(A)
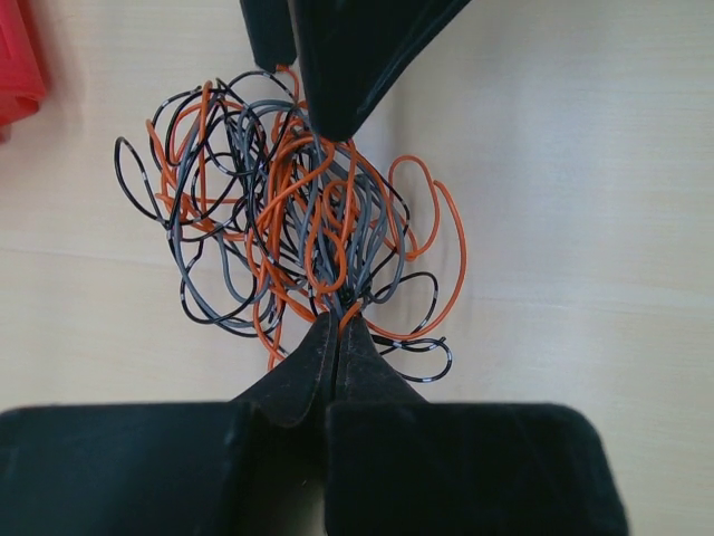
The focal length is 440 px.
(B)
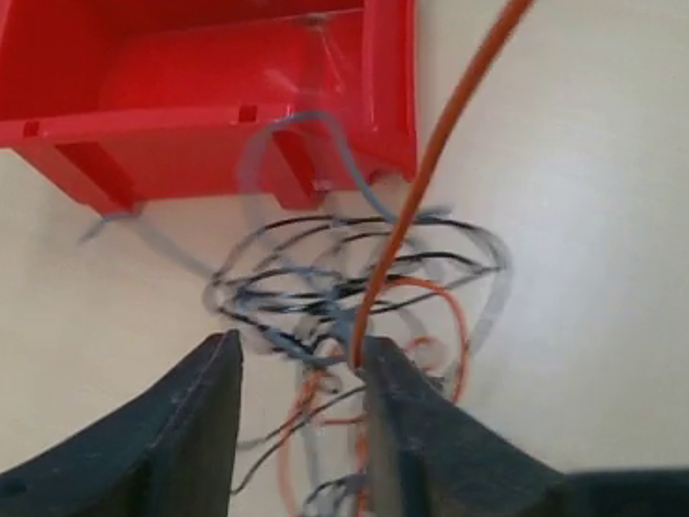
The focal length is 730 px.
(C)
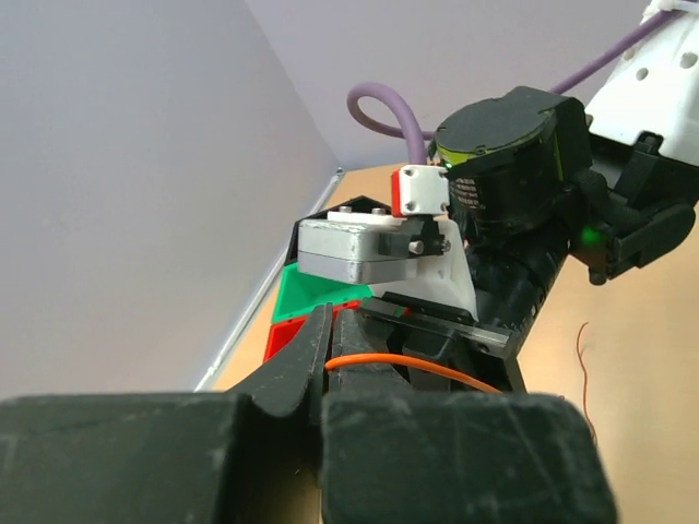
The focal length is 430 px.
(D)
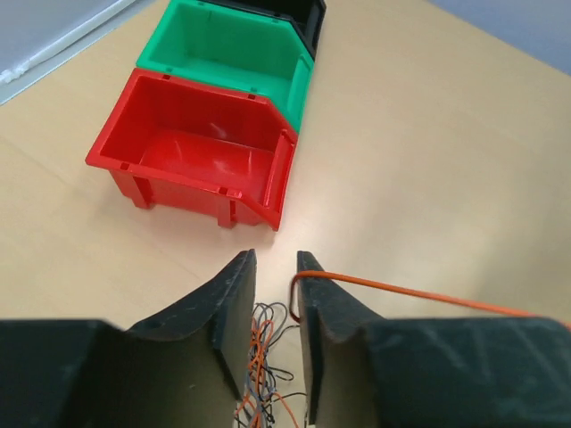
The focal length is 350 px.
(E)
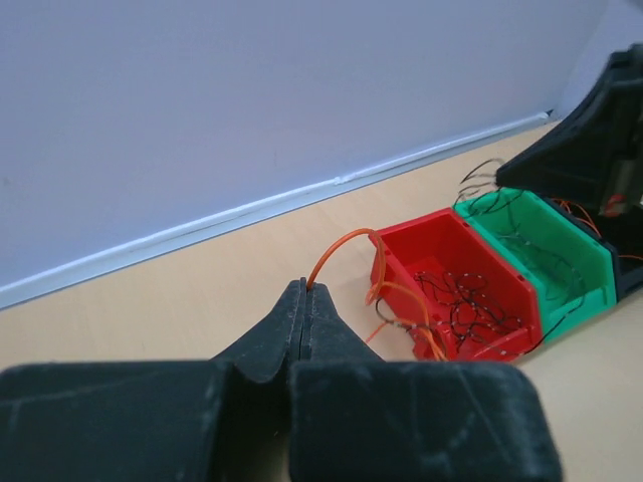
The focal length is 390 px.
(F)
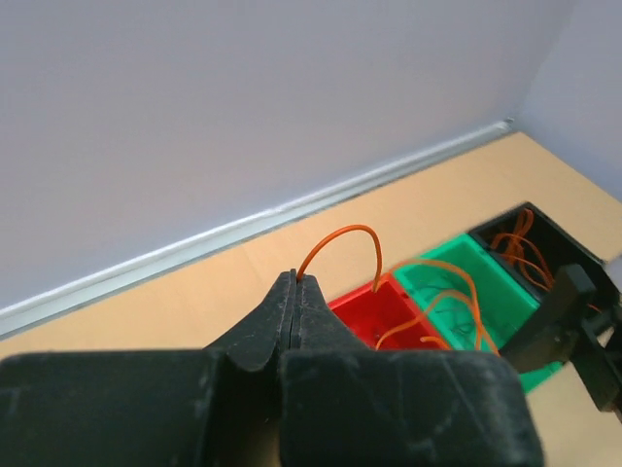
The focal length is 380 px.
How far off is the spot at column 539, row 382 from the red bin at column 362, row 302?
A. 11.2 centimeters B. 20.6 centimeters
B. 20.6 centimeters
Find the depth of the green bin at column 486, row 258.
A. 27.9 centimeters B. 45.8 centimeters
B. 45.8 centimeters
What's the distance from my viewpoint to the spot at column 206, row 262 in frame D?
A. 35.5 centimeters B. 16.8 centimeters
A. 35.5 centimeters
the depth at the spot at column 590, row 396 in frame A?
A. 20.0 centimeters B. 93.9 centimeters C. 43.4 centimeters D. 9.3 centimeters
A. 20.0 centimeters
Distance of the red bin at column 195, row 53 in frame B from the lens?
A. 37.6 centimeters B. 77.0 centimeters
A. 37.6 centimeters
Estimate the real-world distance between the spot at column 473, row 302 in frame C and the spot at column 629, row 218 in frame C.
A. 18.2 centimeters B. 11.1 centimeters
B. 11.1 centimeters
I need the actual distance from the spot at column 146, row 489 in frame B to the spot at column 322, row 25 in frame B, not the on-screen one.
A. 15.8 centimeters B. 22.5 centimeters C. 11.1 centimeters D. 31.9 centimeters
D. 31.9 centimeters
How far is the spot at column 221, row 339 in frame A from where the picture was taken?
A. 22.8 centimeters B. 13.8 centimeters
A. 22.8 centimeters
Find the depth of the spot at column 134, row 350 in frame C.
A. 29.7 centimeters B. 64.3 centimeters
B. 64.3 centimeters
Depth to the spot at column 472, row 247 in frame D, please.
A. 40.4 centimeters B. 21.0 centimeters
A. 40.4 centimeters
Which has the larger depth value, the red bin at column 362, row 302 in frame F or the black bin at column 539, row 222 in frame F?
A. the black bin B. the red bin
A. the black bin
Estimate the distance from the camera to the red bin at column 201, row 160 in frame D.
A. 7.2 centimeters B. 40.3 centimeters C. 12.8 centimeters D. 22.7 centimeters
B. 40.3 centimeters
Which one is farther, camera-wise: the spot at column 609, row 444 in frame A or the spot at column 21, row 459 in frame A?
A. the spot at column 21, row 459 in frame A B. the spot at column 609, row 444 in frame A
B. the spot at column 609, row 444 in frame A
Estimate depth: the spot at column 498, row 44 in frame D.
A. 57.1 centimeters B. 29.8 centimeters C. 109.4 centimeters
A. 57.1 centimeters
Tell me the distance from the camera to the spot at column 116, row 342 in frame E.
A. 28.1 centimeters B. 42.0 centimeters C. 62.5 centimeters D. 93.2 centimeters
B. 42.0 centimeters
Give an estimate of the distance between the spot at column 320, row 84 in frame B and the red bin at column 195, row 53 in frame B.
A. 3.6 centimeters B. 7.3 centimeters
B. 7.3 centimeters
